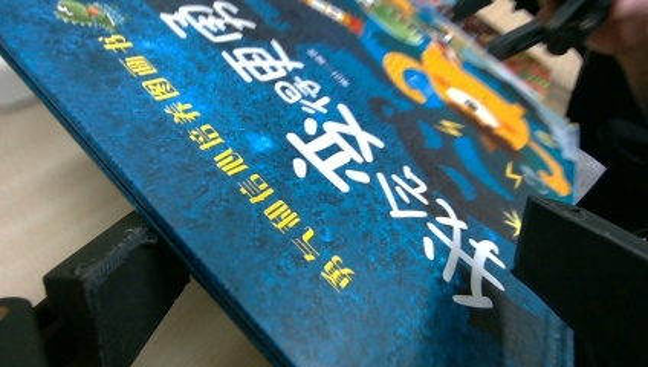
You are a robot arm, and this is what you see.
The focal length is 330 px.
What's the z-distance of the surface at (14, 194) from the camera? No need to be exact.
Judging by eye, the surface at (14, 194) is 5 in from the camera.

Straight-line distance, the surface at (618, 37) to the surface at (517, 45)? No need to be exact.
Measured in 3D, the distance from the surface at (618, 37) to the surface at (517, 45) is 5 in.

From this vantage point, how far off is the surface at (618, 37)? No need to be exact.
The surface at (618, 37) appears at a camera distance of 12 in.

the depth at the surface at (37, 150)? No need to be exact.
The depth of the surface at (37, 150) is 6 in.

Is it the surface at (517, 45) or the surface at (68, 179) that's closer to the camera?
For the surface at (517, 45) versus the surface at (68, 179), closer to the camera is the surface at (68, 179).

Where along the depth axis is the surface at (110, 211), counting from the camera? No need to be exact.
In this image, the depth of the surface at (110, 211) is roughly 6 in.

